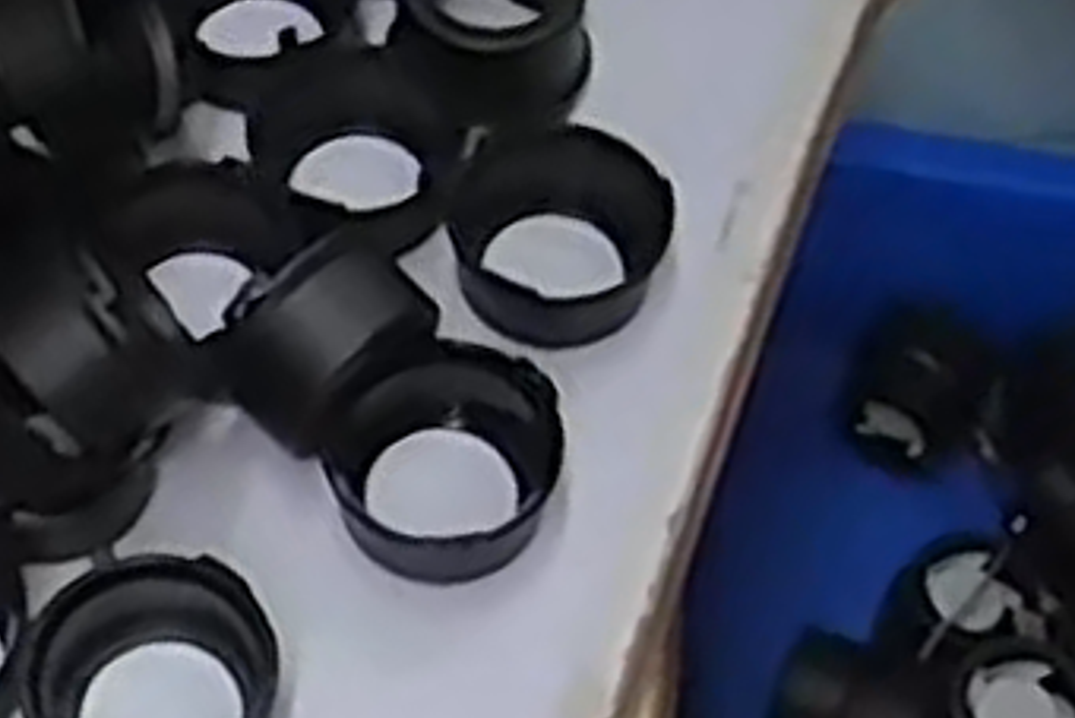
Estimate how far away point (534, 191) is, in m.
0.49
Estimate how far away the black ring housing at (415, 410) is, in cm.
46.6
